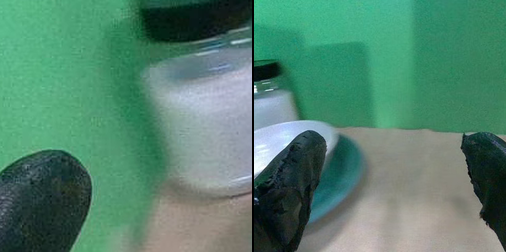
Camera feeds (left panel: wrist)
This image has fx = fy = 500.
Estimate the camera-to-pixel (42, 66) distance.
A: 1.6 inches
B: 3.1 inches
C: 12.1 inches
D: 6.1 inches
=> C
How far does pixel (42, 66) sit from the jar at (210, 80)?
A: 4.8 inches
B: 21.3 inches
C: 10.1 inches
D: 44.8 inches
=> A
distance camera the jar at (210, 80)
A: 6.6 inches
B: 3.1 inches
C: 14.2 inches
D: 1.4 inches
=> C
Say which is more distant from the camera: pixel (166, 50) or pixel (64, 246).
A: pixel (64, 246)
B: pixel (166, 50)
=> B
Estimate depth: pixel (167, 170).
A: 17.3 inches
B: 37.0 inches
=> A
